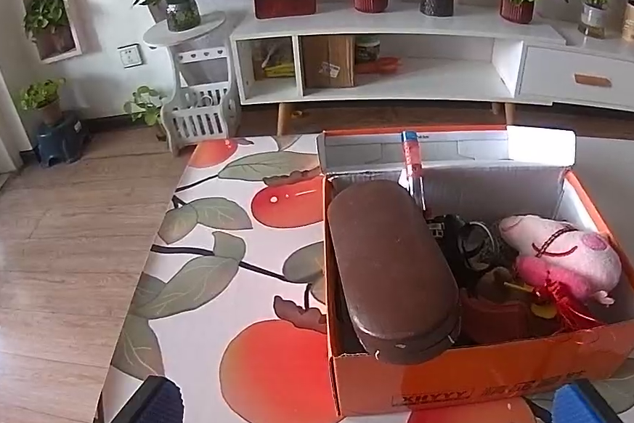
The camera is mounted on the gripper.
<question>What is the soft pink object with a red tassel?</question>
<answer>It is a plush toy that looks like a pig.</answer>
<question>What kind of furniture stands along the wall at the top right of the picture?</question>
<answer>A low white cabinet</answer>
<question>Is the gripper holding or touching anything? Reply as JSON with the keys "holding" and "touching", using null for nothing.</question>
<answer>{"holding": null, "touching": null}</answer>
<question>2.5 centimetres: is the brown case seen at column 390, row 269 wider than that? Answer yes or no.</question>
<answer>Yes</answer>
